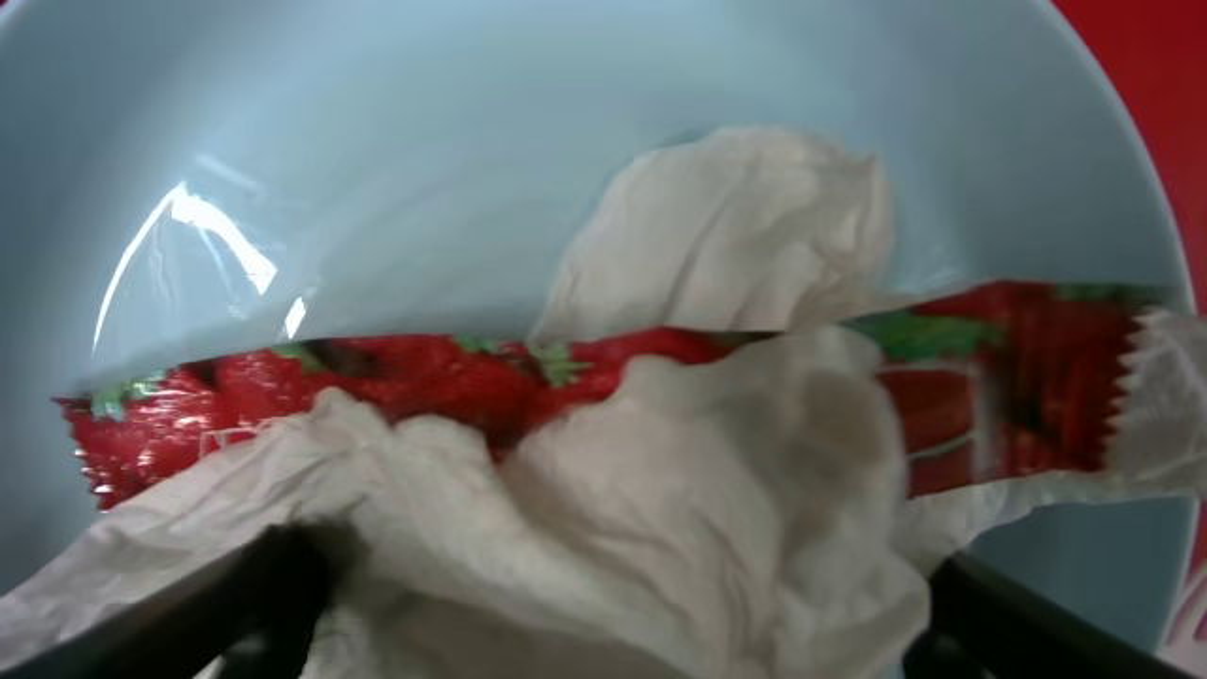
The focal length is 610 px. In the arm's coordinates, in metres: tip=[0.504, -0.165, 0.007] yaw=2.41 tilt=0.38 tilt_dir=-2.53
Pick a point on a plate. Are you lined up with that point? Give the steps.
Plate: at (308, 168)
Going straight down, the gripper lands at: (599, 557)
Error right in the picture: about -0.044 m
Error up in the picture: about 0.060 m
Picture right, in the arm's axes = (cos(yaw), sin(yaw)) = (cos(2.41), sin(2.41)) = (-0.744, 0.668)
Picture up, in the arm's axes = (-sin(yaw), cos(yaw)) = (-0.668, -0.744)
Move = error right * picture right + error up * picture up = -0.044 * (-0.744, 0.668) + 0.060 * (-0.668, -0.744) = (-0.007, -0.074) m
Target = tip + move = (0.504, -0.165) + (-0.007, -0.074) = (0.497, -0.239) m
Distance to move = sqrt((-0.007)^2 + (-0.074)^2) = 0.074 m
Lined up (within 0.02 m)? 0.074 >= 0.02, so no
